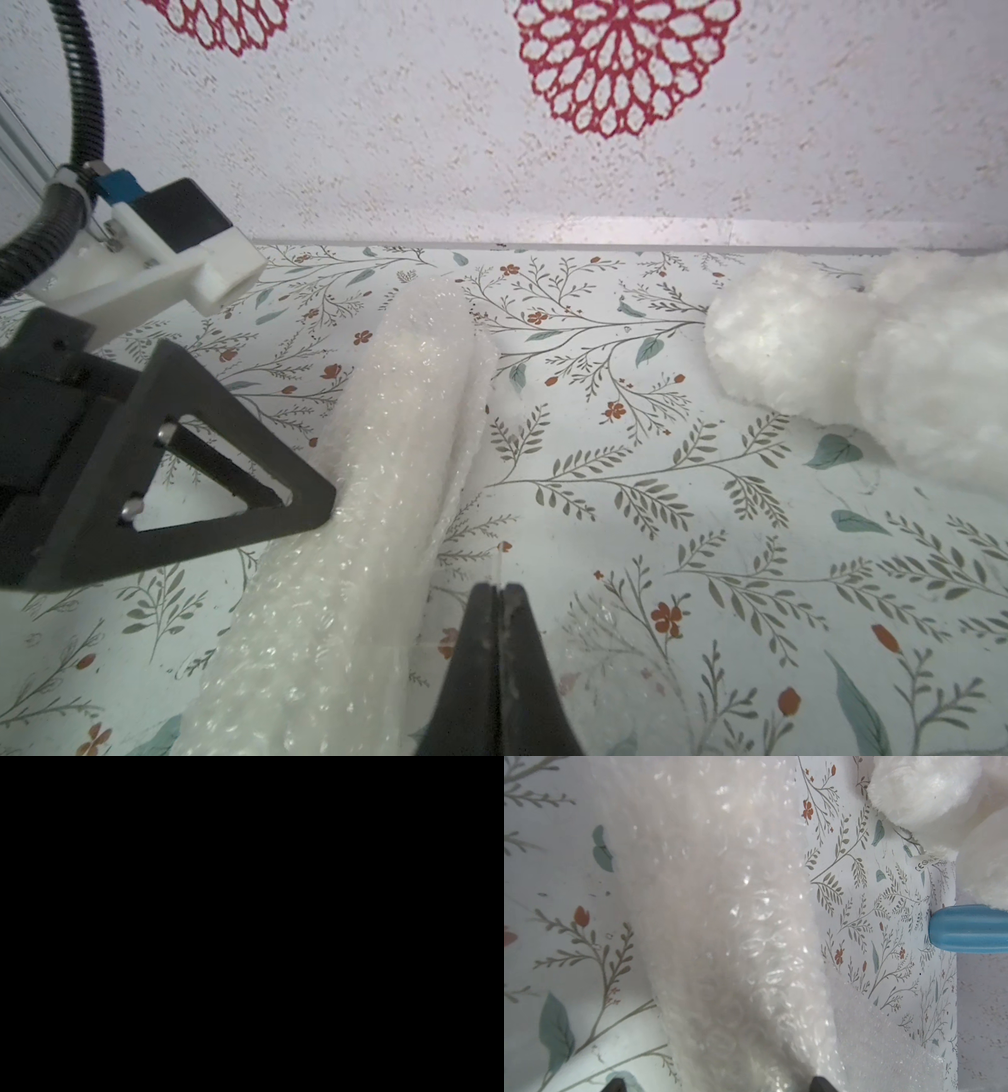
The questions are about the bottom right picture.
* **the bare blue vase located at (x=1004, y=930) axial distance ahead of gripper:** 8.4in
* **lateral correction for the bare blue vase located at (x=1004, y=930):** 13.0in to the right
